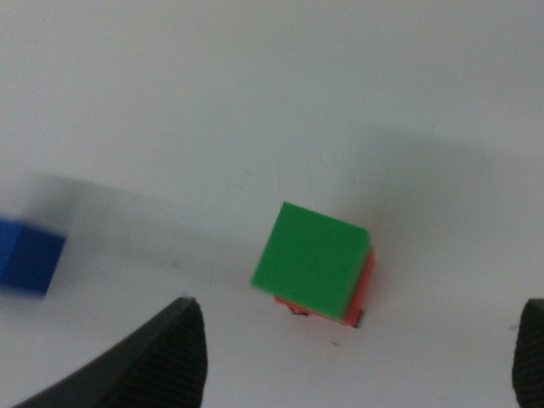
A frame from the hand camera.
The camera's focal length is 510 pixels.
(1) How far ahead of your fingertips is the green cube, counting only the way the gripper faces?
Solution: Around 145 millimetres.
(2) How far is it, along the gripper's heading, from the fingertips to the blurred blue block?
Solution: Around 218 millimetres.
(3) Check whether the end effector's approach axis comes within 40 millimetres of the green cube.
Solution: No.
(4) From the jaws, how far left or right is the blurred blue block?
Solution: Left: 227 millimetres.
